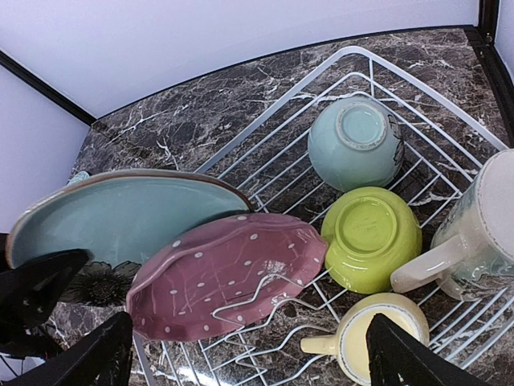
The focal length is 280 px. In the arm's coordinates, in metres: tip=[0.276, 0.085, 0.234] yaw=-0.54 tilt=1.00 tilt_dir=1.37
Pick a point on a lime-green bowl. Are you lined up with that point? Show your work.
Lime-green bowl: at (370, 228)
Where the gripper would land, going straight down: (344, 321)
Error right in the image ≈ 0.043 m
Error up in the image ≈ 0.080 m
Image right, in the arm's axes = (cos(yaw), sin(yaw)) = (cos(-0.54), sin(-0.54)) = (0.858, -0.514)
Image up, in the arm's axes = (-sin(yaw), cos(yaw)) = (0.514, 0.858)
Move = error right · image right + error up · image up = 0.043 · (0.858, -0.514) + 0.080 · (0.514, 0.858) = (0.078, 0.047) m
New position = tip + move = (0.276, 0.085) + (0.078, 0.047) = (0.354, 0.132) m
Length of the move = √(0.078² + 0.047²) = 0.091 m
Lined up (within 0.02 m)? 0.091 ≥ 0.02, so no
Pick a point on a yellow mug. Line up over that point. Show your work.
Yellow mug: at (347, 345)
Where the gripper would land, going straight down: (344, 321)
Error right in the image ≈ 0.020 m
Error up in the image ≈ -0.015 m
Image right, in the arm's axes = (cos(yaw), sin(yaw)) = (cos(-0.54), sin(-0.54)) = (0.858, -0.514)
Image up, in the arm's axes = (-sin(yaw), cos(yaw)) = (0.514, 0.858)
Move = error right · image right + error up · image up = 0.020 · (0.858, -0.514) + (-0.015) · (0.514, 0.858) = (0.009, -0.023) m
New position = tip + move = (0.276, 0.085) + (0.009, -0.023) = (0.285, 0.062) m
Length of the move = √(0.009² + (-0.023)²) = 0.025 m
Already lined up (within 0.02 m)? 0.025 ≥ 0.02, so no
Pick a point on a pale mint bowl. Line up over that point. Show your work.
Pale mint bowl: at (356, 142)
Where the gripper would land, going straight down: (344, 321)
Error right in the image ≈ 0.047 m
Error up in the image ≈ 0.163 m
Image right, in the arm's axes = (cos(yaw), sin(yaw)) = (cos(-0.54), sin(-0.54)) = (0.858, -0.514)
Image up, in the arm's axes = (-sin(yaw), cos(yaw)) = (0.514, 0.858)
Move = error right · image right + error up · image up = 0.047 · (0.858, -0.514) + 0.163 · (0.514, 0.858) = (0.124, 0.116) m
New position = tip + move = (0.276, 0.085) + (0.124, 0.116) = (0.400, 0.201) m
Length of the move = √(0.124² + 0.116²) = 0.170 m
Already lined up (within 0.02 m)? 0.170 ≥ 0.02, so no
